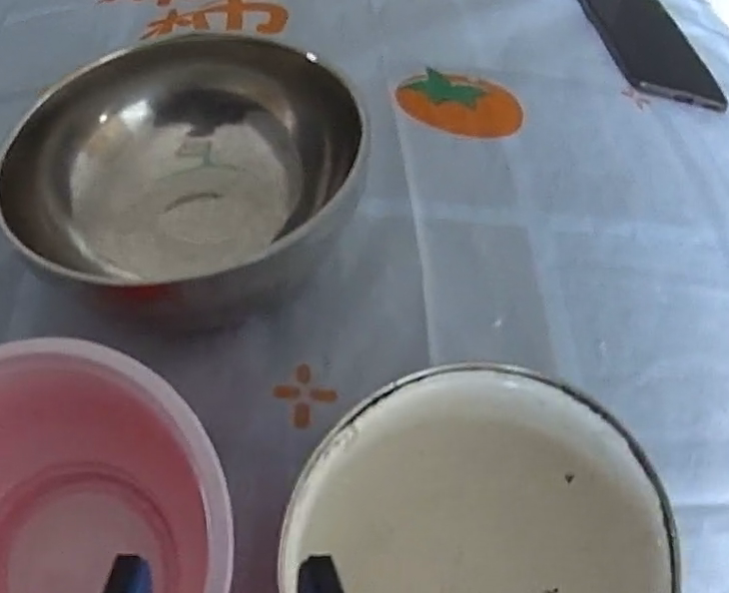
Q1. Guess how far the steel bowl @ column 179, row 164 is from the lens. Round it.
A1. About 24 cm

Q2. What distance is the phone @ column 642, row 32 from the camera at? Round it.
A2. About 36 cm

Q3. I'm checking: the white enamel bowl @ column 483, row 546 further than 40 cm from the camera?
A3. No

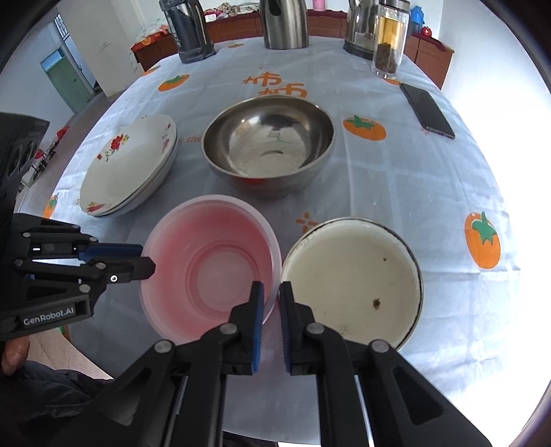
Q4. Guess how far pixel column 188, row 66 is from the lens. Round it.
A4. About 45 cm

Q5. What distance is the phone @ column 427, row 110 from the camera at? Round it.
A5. About 26 cm

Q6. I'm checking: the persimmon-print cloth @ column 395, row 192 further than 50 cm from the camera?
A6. No

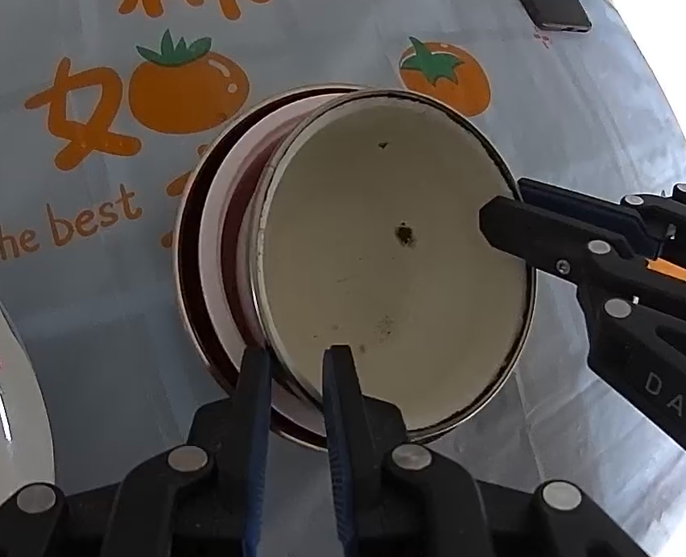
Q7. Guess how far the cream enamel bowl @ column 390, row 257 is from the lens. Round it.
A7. About 19 cm

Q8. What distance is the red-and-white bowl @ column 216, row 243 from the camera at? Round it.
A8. About 14 cm

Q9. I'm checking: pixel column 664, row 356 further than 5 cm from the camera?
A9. Yes

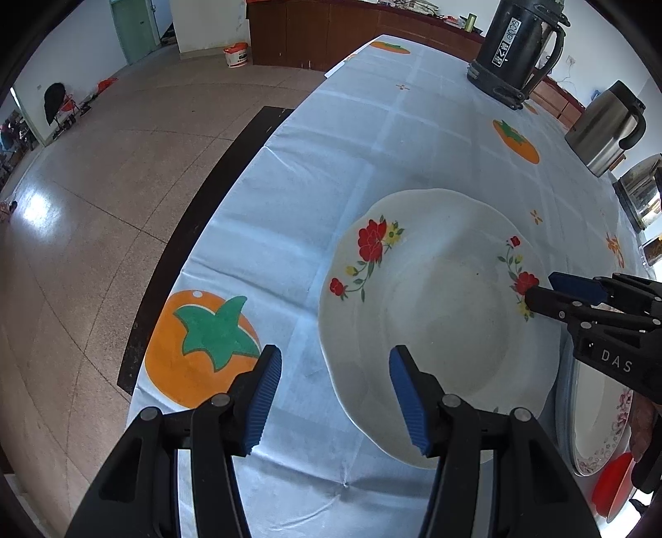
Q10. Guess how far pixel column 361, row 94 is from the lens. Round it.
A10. About 25 cm

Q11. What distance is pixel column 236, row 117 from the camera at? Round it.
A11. About 143 cm

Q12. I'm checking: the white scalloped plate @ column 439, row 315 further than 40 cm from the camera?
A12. No

